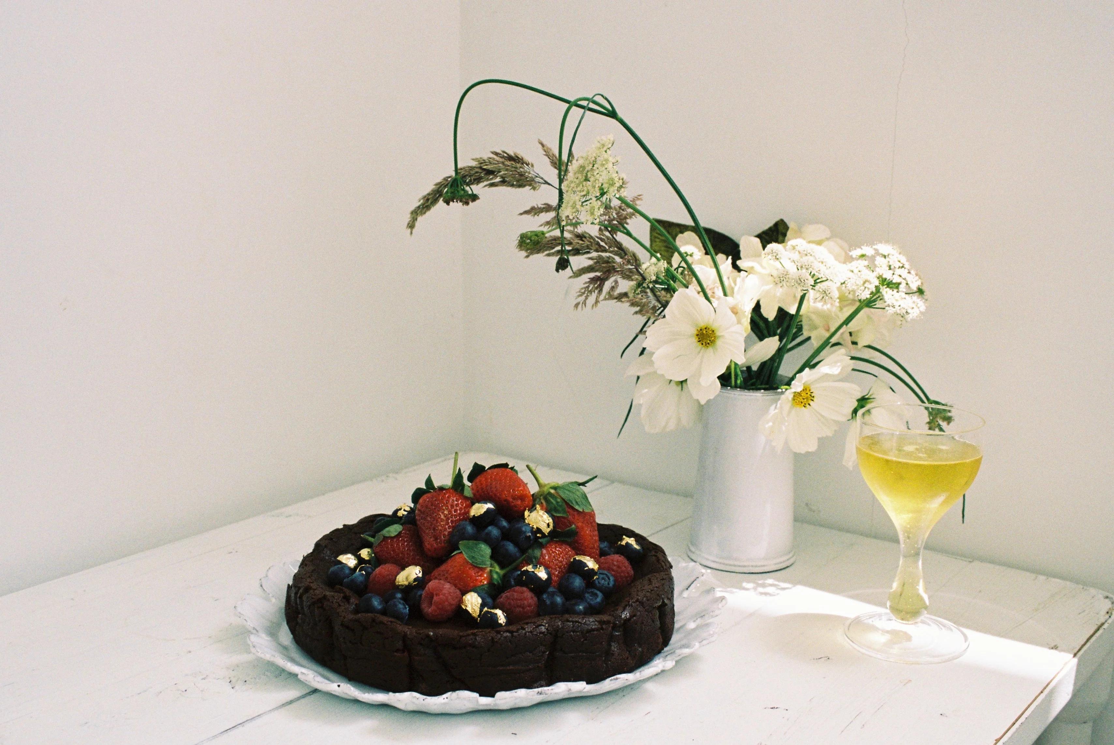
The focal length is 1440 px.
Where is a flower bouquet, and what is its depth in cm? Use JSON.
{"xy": [711, 289], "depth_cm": 98.5}
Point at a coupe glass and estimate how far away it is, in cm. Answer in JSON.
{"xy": [913, 503], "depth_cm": 88.2}
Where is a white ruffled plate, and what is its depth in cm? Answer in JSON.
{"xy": [320, 676], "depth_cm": 83.7}
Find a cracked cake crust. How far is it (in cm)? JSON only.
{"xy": [470, 645], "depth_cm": 80.8}
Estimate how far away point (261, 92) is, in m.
1.129
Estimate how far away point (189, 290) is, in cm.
109.1
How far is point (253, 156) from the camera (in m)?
1.127
